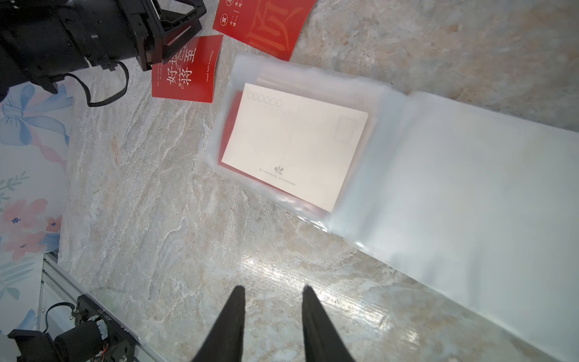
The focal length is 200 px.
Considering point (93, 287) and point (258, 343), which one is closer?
point (258, 343)

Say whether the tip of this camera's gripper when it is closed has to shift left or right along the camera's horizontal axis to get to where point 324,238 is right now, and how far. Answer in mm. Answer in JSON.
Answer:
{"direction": "right", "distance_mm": 55}

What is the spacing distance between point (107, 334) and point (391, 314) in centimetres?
52.0

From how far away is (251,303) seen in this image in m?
0.275

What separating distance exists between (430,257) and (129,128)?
496 mm

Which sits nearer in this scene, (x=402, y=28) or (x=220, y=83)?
(x=402, y=28)

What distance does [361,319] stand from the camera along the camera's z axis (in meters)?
0.219

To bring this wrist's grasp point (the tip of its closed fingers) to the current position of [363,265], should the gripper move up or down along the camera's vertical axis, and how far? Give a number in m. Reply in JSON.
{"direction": "down", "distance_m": 0.034}

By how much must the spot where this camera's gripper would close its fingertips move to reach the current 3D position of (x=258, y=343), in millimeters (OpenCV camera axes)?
(-24, 150, 174)

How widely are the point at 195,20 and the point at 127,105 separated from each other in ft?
0.734

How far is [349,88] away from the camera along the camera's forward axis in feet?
0.668

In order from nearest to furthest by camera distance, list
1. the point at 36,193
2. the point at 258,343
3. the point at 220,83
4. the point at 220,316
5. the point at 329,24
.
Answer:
the point at 220,316 → the point at 329,24 → the point at 258,343 → the point at 220,83 → the point at 36,193

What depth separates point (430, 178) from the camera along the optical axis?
0.180 m

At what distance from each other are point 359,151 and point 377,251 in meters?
0.091

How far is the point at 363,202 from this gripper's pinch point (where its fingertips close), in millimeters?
136

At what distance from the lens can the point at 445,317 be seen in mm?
190

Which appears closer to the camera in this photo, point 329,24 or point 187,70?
point 329,24

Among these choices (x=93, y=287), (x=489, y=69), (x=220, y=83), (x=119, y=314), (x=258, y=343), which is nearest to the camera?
(x=489, y=69)

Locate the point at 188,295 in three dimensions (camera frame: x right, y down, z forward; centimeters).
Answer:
(-14.0, 16.9, 32.2)

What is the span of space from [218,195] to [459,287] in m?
0.282

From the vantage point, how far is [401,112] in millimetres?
187

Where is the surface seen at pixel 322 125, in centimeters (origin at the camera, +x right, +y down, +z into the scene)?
(4.7, -5.3, 21.0)

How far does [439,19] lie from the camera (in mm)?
194

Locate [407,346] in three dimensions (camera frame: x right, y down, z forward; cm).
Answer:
(13.1, 15.4, 20.2)

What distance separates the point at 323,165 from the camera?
208mm

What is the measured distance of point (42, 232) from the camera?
52.7cm

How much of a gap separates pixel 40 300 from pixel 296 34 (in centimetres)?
86.4
